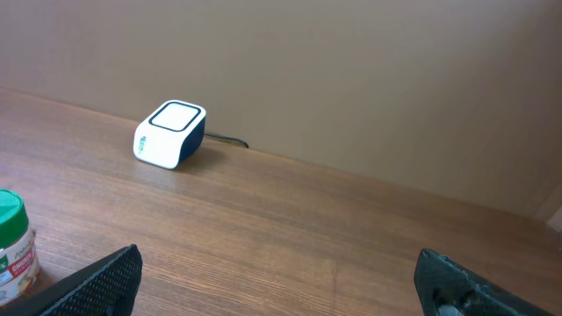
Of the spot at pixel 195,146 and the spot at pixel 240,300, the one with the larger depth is the spot at pixel 195,146.
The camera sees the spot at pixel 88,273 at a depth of 0.071 metres.
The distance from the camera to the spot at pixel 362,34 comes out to 0.525 metres.
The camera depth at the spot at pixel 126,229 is 0.354 metres.
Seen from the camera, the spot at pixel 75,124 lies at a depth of 0.586 metres.
